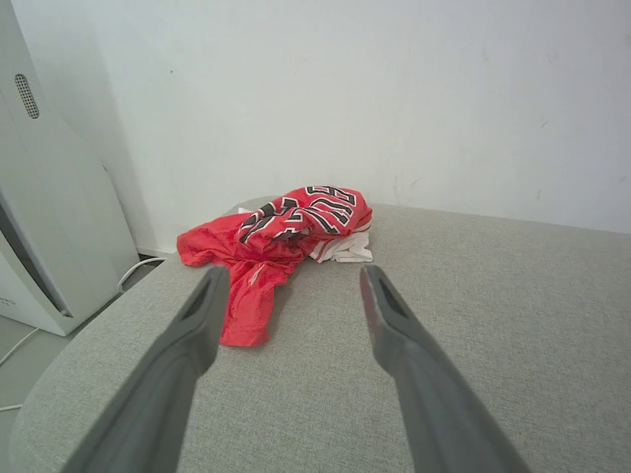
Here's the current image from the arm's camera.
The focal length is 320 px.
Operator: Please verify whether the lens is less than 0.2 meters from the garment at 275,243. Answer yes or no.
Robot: No
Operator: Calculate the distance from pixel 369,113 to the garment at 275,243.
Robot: Just about 0.429 meters.
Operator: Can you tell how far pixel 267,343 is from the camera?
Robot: Roughly 0.292 meters.
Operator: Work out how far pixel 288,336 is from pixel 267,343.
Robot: About 0.020 meters, straight-line.
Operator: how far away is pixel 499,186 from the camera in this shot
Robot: 0.641 meters or so.
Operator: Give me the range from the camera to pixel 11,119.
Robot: Somewhere near 0.594 meters.
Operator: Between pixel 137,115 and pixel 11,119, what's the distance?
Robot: Best guess: 0.277 meters.
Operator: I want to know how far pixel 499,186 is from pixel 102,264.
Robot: approx 0.996 meters
